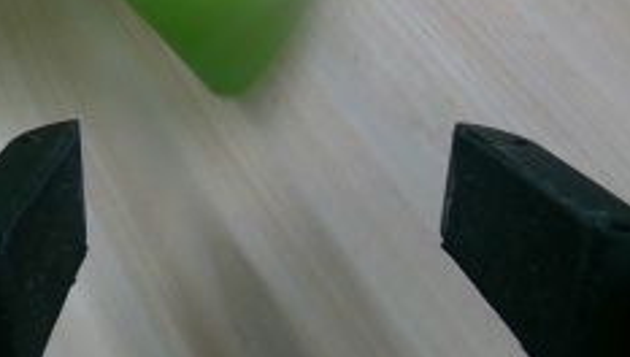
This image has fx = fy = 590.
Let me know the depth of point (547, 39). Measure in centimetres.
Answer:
16.2 centimetres
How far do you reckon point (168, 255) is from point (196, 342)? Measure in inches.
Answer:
0.8 inches
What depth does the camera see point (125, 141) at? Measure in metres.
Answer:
0.146 metres
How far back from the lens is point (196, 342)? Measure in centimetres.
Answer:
13.6 centimetres
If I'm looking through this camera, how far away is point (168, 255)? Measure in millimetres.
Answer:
140 millimetres
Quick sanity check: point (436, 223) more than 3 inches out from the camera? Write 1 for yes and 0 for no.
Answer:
1
